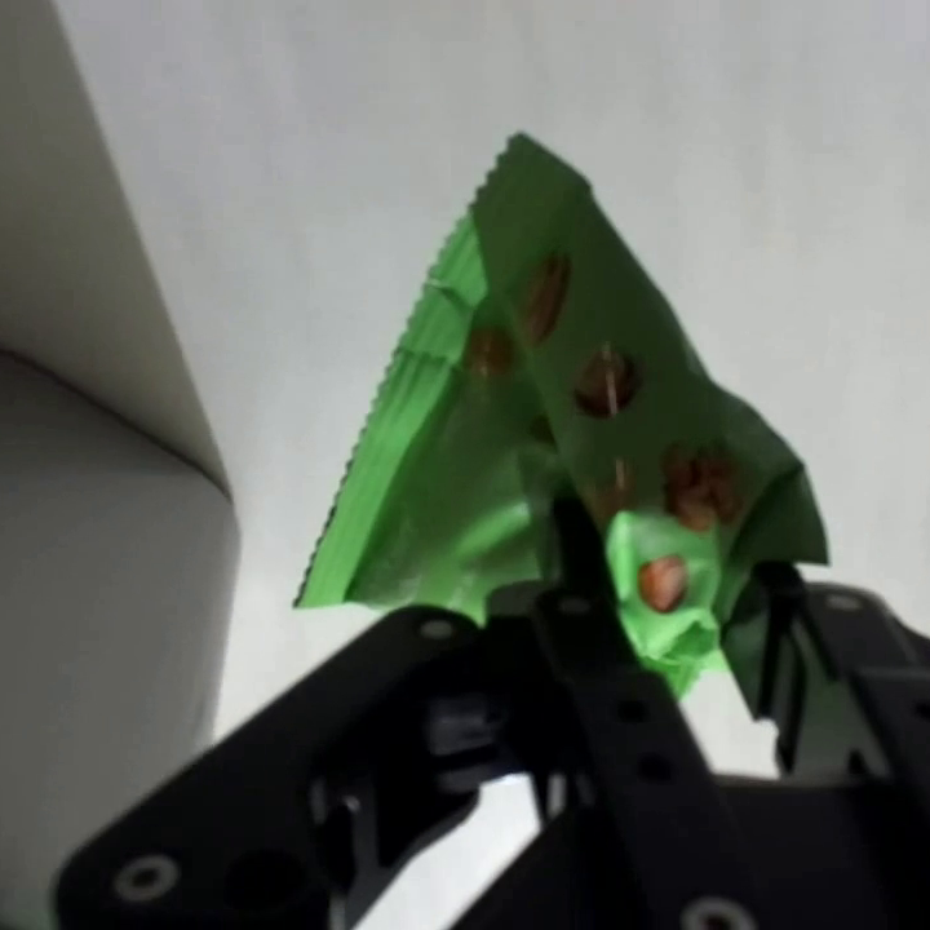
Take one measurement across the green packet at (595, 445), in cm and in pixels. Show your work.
Actual span ~ 8.0 cm
Endpoints: (391, 362), (824, 538)
Span in pixels = sqrt((824 - 391)**2 + (538 - 362)**2) = 467 px
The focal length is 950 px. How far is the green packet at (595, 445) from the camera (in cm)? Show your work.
Distance = focal length * actual span / span in pixels = 950 * 8.0 / 467 = 16.3 cm
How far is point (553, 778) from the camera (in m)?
0.107
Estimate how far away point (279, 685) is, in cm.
35.7
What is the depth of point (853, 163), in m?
0.276
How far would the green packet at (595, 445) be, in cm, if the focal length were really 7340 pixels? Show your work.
Distance = focal length * actual span / span in pixels = 7340 * 8.0 / 467 = 125.7 cm
